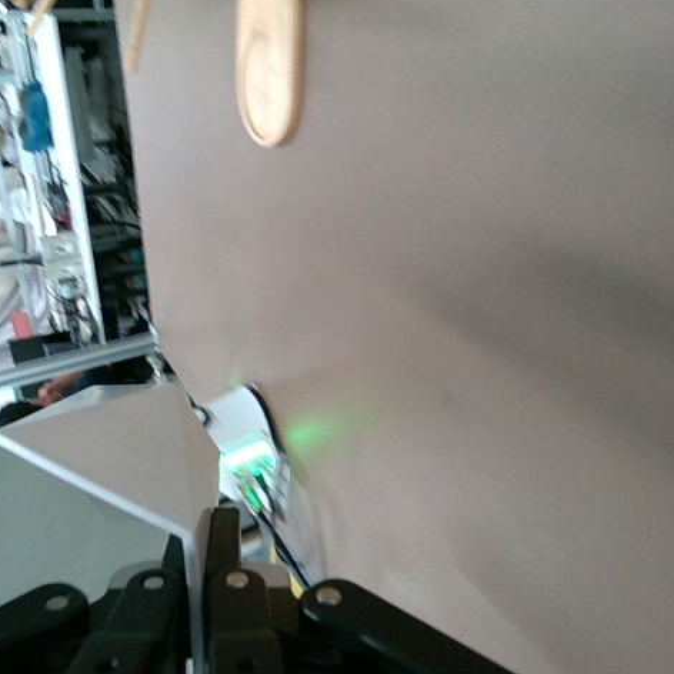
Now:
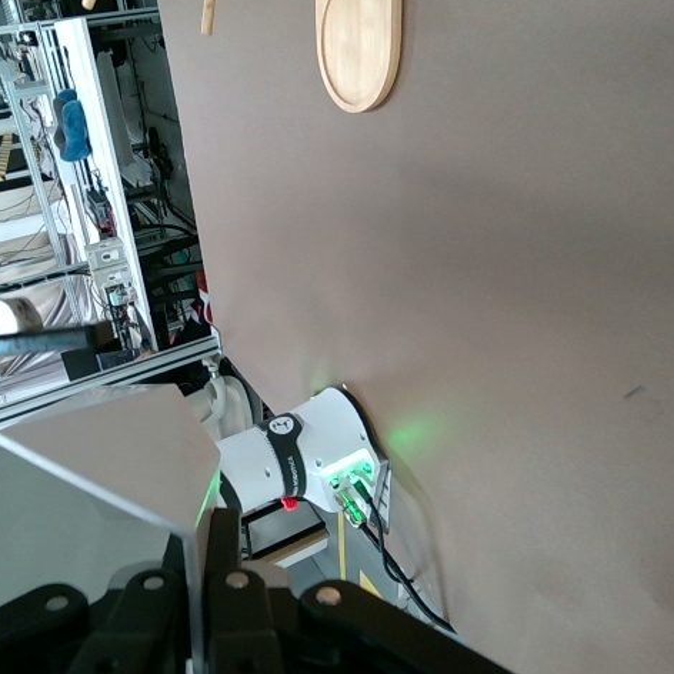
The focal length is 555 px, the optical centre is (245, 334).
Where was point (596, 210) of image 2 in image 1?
[425, 251]
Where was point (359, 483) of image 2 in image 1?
[259, 474]
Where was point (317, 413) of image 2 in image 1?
[226, 408]
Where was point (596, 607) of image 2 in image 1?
[426, 581]
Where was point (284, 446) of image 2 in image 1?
hidden
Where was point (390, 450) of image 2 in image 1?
[288, 446]
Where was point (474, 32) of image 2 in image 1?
[350, 95]
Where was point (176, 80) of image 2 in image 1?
[130, 91]
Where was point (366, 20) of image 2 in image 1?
[275, 70]
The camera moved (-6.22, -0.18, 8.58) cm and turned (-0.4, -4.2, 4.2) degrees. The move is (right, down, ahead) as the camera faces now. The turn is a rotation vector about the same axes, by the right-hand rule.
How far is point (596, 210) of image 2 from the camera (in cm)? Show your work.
Same point in image 1: (425, 251)
Lens distortion: small
Corrected for the turn = (425, 251) rotated by (0.4, 4.2, -4.2) degrees = (464, 230)
Parallax in x = 464 − 596 = -132 px
Pixels from centre = 464 − 245 = 219 px
Depth = (focal length × move right − pixels from centre × move ahead) / parallax = (555 × (-6.22) − 219 × 8.58) / (-132) = (-3452.1 − 1879.02) / (-132) = -5331.12 / (-132) = 40.4 cm
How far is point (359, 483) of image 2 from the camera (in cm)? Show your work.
Same point in image 1: (259, 474)
Lens distortion: small
Corrected for the turn = (259, 474) rotated by (0.4, 4.2, -4.2) degrees = (310, 468)
Parallax in x = 310 − 359 = -49 px
Pixels from centre = 310 − 245 = 65 px
Depth = (focal length × move right − pixels from centre × move ahead) / parallax = (555 × (-6.22) − 65 × 8.58) / (-49) = (-3452.1 − 557.7) / (-49) = -4009.8 / (-49) = 81.8 cm
